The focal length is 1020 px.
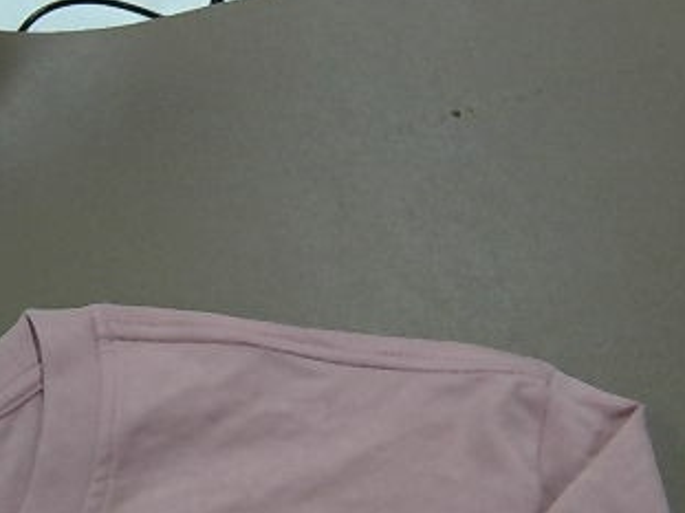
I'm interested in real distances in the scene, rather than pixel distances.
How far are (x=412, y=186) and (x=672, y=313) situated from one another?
87 mm

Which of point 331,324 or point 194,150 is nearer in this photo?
point 331,324

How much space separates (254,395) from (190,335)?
2.7 centimetres

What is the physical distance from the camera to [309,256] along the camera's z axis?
0.316 m

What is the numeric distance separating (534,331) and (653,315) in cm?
3.5

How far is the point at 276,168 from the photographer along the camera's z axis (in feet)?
1.098

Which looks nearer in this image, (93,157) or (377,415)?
(377,415)

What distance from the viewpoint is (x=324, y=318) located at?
304mm

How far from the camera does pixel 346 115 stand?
0.348m

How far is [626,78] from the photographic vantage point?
35.7 cm

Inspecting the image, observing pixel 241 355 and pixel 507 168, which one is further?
pixel 507 168

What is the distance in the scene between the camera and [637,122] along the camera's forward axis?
34.7 cm

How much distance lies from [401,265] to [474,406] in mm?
51

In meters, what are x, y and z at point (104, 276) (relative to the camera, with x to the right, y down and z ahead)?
(-0.074, 0.006, 0.311)

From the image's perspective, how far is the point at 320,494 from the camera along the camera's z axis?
0.272 metres

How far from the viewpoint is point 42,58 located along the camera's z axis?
0.357 meters

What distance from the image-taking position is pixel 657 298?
30.9 centimetres

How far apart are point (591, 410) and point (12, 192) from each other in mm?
192

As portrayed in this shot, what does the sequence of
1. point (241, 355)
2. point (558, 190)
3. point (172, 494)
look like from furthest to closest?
point (558, 190), point (241, 355), point (172, 494)

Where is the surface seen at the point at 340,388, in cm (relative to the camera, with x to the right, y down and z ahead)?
(-0.1, 3.8, 29.0)

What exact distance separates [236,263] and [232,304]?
15mm

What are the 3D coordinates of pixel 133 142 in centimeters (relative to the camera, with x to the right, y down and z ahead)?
(-7.1, -3.9, 34.0)

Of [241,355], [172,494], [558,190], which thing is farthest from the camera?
[558,190]
